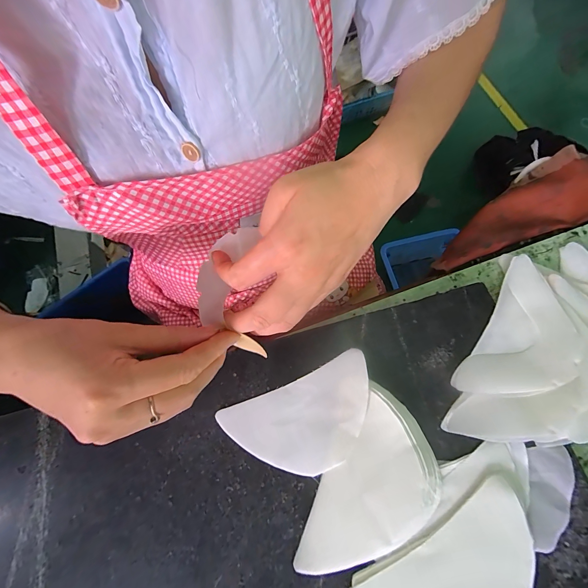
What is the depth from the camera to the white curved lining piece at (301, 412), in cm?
27.0
